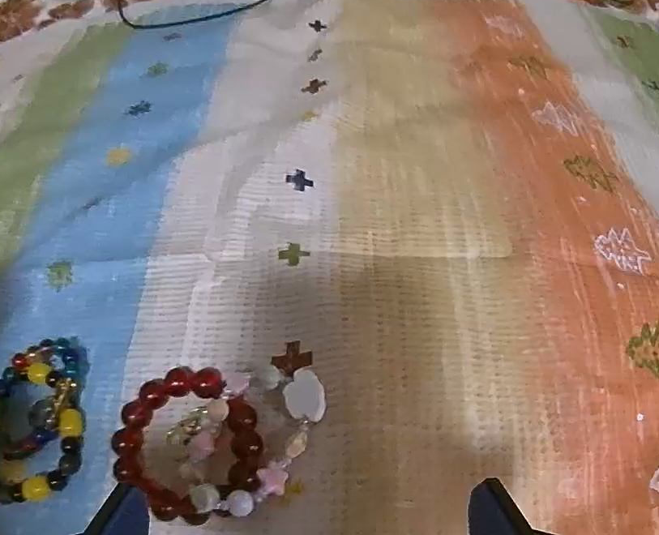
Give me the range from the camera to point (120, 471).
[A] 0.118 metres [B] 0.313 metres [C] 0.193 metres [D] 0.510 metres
C

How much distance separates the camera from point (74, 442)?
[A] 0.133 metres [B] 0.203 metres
B

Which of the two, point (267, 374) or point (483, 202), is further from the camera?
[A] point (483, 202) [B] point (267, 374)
A

